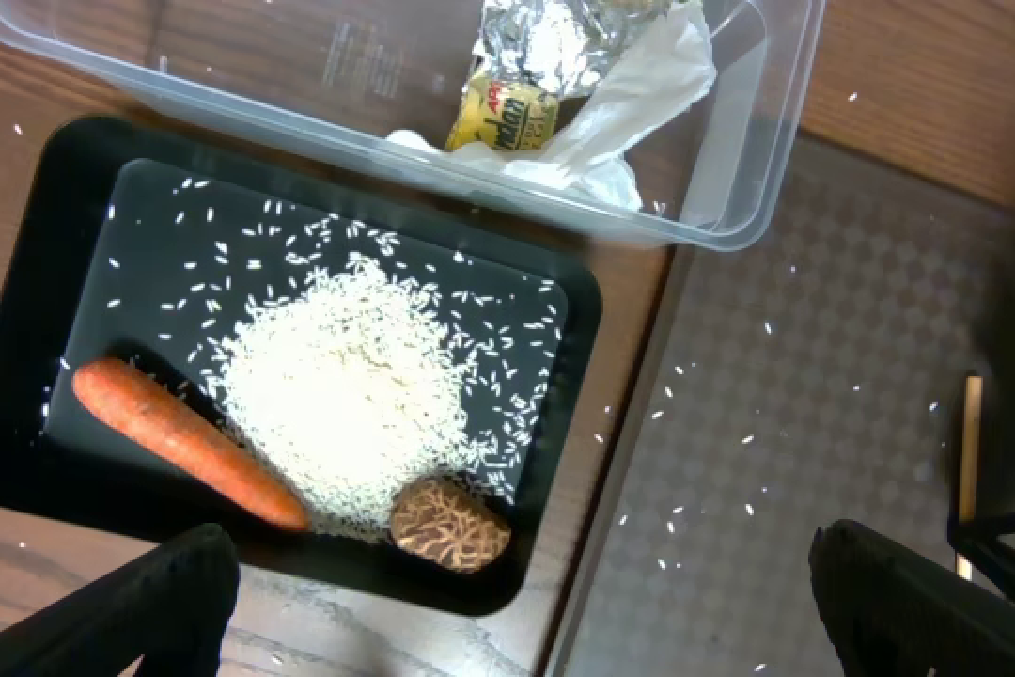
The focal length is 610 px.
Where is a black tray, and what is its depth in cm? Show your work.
Pixel: (47, 463)
Opposite edges: (3, 295), (558, 459)
Size in pixels = sqrt((558 - 3)^2 + (459 - 295)^2) = 579 px
True size: about 28.0 cm
Distance = focal length * true size / size in pixels = 610 * 28.0 / 579 = 29.5 cm
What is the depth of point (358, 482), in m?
0.334
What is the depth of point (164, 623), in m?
0.077
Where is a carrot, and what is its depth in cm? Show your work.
Pixel: (132, 405)
Opposite edges: (79, 369), (309, 522)
Size in pixels = sqrt((309 - 79)^2 + (522 - 369)^2) = 276 px
True size: about 13.5 cm
Distance = focal length * true size / size in pixels = 610 * 13.5 / 276 = 29.8 cm
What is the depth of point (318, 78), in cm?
32.8
